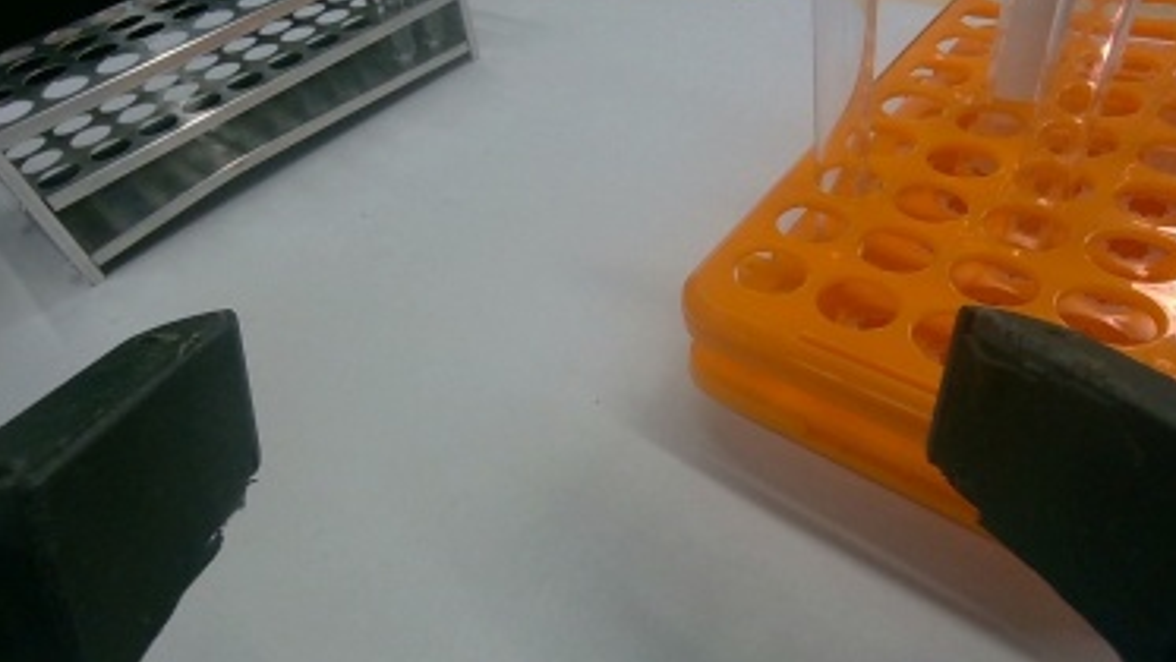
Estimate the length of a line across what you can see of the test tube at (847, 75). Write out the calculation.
Physical span ~ 1.4 cm
Endpoints: (815, 75), (871, 75)
Span in pixels = 871 - 815 = 56 px
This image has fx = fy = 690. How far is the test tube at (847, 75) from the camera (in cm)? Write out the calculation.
Depth = focal length * physical span / span in pixels = 690 * 1.4 / 56 = 17.2 cm
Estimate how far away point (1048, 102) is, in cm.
19.9
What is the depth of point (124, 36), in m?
0.314
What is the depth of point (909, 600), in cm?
15.8
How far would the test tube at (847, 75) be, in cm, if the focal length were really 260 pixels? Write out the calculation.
Depth = focal length * physical span / span in pixels = 260 * 1.4 / 56 = 6.5 cm
